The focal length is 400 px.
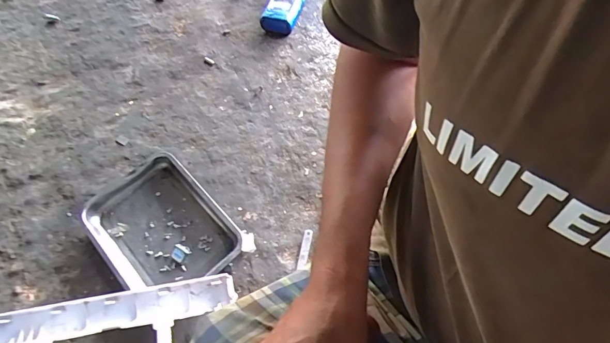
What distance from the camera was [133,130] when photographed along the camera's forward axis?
1.102m

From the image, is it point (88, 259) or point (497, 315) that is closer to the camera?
point (497, 315)

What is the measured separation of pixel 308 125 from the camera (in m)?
1.114

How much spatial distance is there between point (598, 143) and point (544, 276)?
8.3 centimetres

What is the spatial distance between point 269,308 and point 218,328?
55 mm

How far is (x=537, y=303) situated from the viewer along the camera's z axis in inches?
9.09

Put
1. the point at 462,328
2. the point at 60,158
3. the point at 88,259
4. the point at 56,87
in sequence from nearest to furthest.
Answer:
the point at 462,328 < the point at 88,259 < the point at 60,158 < the point at 56,87

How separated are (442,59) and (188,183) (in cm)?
87.8

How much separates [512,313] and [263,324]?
9.34 inches

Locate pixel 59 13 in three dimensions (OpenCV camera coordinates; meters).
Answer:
(-0.811, -0.521, 1.328)

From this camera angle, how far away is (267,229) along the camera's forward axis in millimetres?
968

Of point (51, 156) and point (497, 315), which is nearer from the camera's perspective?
point (497, 315)

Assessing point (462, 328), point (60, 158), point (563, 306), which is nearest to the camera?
point (563, 306)

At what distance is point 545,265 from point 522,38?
0.118 metres

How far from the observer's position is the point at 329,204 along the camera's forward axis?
35.9 centimetres

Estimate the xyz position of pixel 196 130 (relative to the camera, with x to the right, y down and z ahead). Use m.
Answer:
(-0.299, -0.113, 1.105)

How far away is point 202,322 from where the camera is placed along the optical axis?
42.0 cm

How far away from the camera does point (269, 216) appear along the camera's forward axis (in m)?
0.988

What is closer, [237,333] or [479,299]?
[479,299]

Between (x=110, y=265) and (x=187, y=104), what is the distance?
1.597 ft

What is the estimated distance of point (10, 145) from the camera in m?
1.098

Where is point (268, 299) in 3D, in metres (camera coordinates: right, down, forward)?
(-0.039, 0.136, 0.429)

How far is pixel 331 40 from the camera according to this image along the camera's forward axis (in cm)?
126.6
